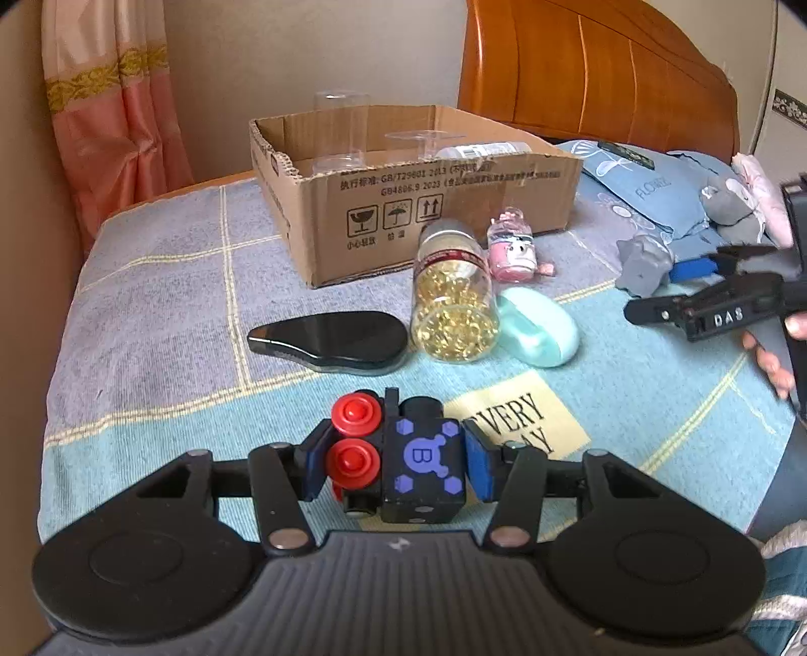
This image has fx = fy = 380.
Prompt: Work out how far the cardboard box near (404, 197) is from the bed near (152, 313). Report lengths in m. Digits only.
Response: 0.181

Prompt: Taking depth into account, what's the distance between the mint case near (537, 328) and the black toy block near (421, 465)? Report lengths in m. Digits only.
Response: 0.109

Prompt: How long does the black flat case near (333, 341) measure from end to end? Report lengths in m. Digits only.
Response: 0.087

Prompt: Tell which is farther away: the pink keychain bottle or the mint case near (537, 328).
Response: pink keychain bottle

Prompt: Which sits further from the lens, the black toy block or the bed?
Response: bed

